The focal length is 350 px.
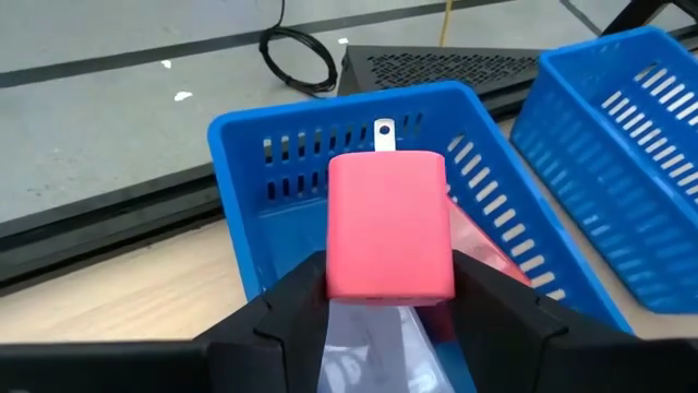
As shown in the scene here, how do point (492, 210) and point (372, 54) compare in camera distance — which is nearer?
point (492, 210)

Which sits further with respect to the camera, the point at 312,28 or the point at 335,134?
the point at 312,28

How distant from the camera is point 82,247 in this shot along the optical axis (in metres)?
0.135

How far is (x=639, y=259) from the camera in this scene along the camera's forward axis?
0.571 ft

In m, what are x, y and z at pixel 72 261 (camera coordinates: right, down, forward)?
(-0.112, 0.024, 0.140)

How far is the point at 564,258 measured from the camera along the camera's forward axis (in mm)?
126

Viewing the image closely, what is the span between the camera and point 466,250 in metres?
0.127

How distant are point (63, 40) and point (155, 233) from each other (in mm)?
1597

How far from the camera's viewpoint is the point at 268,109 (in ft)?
0.423

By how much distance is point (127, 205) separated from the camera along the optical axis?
0.474 feet

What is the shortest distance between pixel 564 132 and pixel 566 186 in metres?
0.032

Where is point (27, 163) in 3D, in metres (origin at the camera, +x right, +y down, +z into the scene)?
(-0.958, -0.110, 1.033)

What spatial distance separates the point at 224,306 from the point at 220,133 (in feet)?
0.239

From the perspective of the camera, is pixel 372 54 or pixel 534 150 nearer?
pixel 534 150

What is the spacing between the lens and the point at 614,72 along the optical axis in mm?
233

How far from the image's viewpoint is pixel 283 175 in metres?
0.154

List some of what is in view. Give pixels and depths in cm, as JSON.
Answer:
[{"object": "metal prong", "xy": [384, 140], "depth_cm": 13.5}]

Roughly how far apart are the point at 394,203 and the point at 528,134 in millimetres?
156
